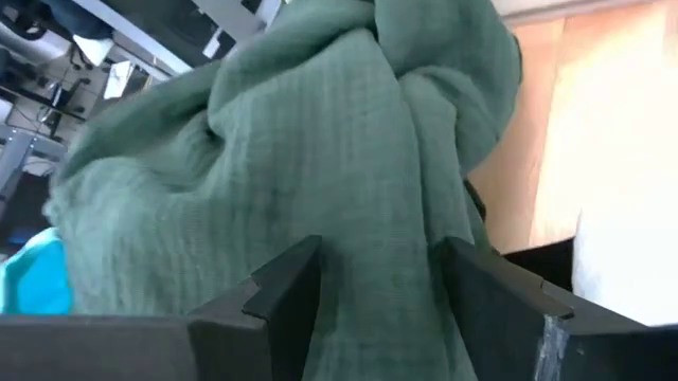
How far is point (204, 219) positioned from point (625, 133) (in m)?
0.214

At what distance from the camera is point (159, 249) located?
10.6 centimetres

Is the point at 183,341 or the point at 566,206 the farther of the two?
the point at 566,206

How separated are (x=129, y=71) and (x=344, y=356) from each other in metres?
3.289

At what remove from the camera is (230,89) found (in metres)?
0.160

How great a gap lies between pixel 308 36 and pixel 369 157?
0.247ft

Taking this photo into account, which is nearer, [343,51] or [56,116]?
[343,51]

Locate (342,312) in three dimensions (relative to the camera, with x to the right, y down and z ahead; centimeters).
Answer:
(0.0, 3.6, 10.3)

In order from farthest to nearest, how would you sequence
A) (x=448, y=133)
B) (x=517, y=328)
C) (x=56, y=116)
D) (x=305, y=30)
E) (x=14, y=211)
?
1. (x=56, y=116)
2. (x=14, y=211)
3. (x=305, y=30)
4. (x=448, y=133)
5. (x=517, y=328)

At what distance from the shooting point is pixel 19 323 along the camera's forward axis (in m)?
0.035

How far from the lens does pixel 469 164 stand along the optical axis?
5.91 inches

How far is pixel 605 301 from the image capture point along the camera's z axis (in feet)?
0.538

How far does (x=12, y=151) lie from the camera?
90.25 inches

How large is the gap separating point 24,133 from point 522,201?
128.50 inches

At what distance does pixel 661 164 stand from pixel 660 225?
0.032 meters

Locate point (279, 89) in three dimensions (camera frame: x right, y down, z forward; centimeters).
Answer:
(-2.4, -4.0, 13.2)

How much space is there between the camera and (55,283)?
152mm

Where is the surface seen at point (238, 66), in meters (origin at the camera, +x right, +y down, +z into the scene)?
(-0.048, -0.060, 0.159)

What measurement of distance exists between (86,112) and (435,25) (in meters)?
3.947

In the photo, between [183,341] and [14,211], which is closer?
[183,341]

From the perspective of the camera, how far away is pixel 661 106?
17.9cm

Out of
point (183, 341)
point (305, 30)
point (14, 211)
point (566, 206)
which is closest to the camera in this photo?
point (183, 341)

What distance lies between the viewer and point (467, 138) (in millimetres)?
146
